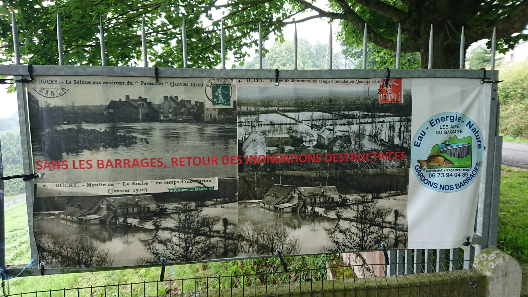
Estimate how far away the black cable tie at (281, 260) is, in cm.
236.9
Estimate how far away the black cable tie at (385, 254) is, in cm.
245.5
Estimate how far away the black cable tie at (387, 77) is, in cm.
235.2
